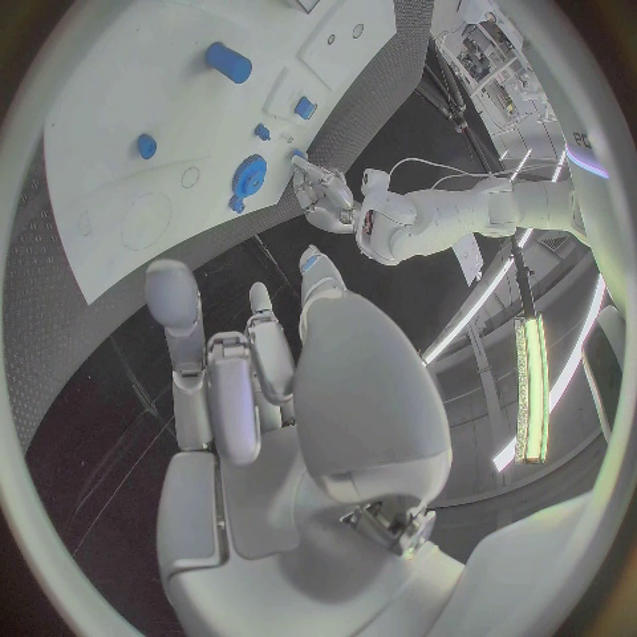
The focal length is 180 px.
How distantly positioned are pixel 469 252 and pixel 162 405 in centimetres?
179.1

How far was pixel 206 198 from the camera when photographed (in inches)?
7.95

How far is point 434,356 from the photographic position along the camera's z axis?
198.9 cm

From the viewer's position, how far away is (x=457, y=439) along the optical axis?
6.310 feet

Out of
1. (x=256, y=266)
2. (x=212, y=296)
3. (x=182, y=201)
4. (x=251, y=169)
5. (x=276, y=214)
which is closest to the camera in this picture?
(x=182, y=201)

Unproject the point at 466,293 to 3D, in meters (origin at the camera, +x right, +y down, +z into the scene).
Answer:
(1.070, -0.135, 0.962)

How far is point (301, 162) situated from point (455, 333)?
8.092 feet

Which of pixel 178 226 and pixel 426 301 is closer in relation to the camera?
pixel 178 226

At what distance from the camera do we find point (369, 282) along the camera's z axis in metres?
1.08

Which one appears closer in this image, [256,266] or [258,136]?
[258,136]

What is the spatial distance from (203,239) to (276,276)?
816mm

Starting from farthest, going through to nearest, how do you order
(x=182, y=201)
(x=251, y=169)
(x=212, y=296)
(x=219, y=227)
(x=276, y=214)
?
(x=212, y=296) → (x=276, y=214) → (x=219, y=227) → (x=251, y=169) → (x=182, y=201)

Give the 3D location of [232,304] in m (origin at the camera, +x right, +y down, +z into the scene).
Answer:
(-0.394, -0.055, 0.845)

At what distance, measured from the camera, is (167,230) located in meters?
0.17

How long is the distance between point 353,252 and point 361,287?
0.589ft

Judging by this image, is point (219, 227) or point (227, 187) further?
point (219, 227)

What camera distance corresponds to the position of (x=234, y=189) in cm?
22.6

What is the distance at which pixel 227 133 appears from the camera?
0.15 meters

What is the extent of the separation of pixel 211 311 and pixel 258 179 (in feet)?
2.20

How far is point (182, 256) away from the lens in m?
0.24

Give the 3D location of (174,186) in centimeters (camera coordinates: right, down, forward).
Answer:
(-15.0, -11.6, 14.2)

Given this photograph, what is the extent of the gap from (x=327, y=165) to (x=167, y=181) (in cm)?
45.8

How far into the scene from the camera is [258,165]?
0.726ft
